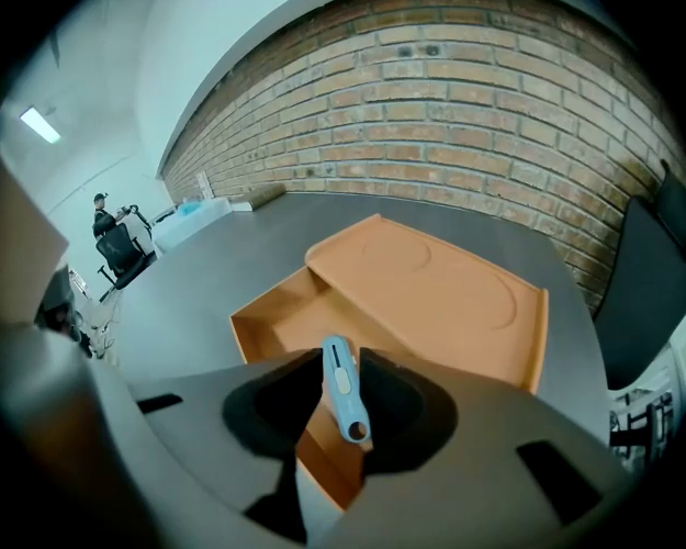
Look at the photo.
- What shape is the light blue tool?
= It is long and narrow with rounded ends and a round hole near one end.
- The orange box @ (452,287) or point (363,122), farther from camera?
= point (363,122)
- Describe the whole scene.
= A gripper holds a light blue tool above an orange box with its lid partly slid off, on a grey table. A brick wall stands behind the table. A person and black chairs can be seen further back in the room.
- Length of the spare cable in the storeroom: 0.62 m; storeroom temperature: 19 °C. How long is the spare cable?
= 0.62 m
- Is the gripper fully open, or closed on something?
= Closed on a light blue tool
